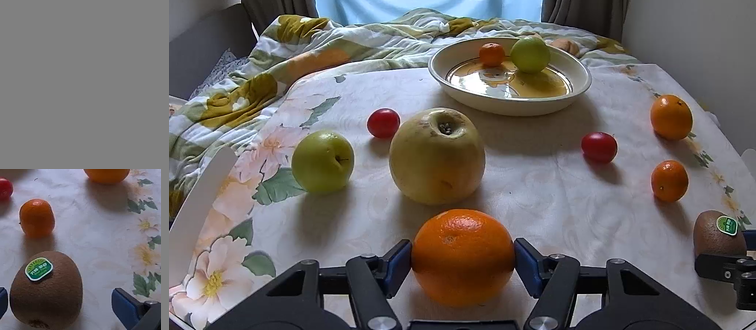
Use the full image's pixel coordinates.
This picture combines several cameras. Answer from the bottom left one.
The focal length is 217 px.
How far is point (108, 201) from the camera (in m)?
0.23
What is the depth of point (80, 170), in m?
0.27
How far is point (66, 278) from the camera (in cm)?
11.8
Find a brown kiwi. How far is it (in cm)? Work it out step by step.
Pixel: (46, 290)
Endpoints: (11, 284), (82, 294)
Size in the image = sqrt((82 - 11)^2 + (294 - 284)^2) = 72 px
True size ≈ 4.1 cm
Depth = focal length * true size / size in the image = 217 * 4.1 / 72 = 12.4 cm
